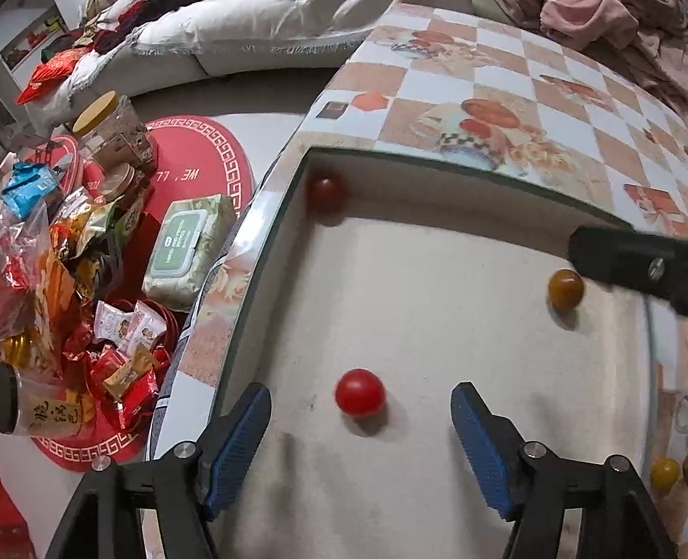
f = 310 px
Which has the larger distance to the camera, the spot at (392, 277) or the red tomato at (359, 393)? The spot at (392, 277)
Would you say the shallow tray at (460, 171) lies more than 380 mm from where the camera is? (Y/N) N
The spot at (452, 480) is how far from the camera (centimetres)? ~11.7 cm
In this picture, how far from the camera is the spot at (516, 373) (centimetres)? ~13.6 cm
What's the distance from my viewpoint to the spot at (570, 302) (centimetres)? ~13.4 cm
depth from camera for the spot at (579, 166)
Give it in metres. ~0.195 m
